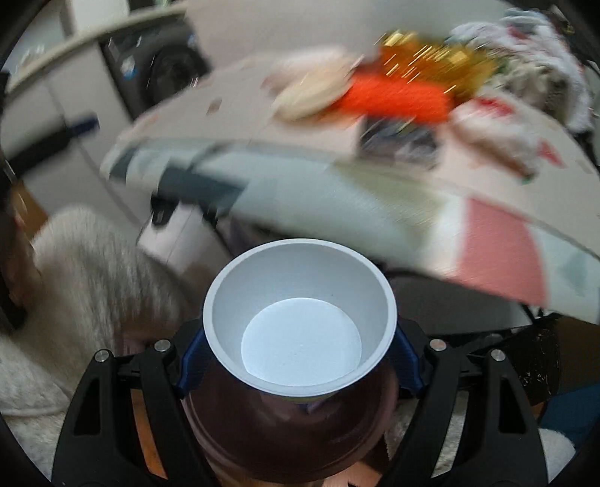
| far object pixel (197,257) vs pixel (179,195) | pixel (197,257) |
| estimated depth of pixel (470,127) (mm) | 146 |
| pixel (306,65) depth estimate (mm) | 244 |
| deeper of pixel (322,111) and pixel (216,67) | pixel (216,67) |
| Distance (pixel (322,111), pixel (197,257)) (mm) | 696 |
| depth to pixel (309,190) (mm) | 156 |
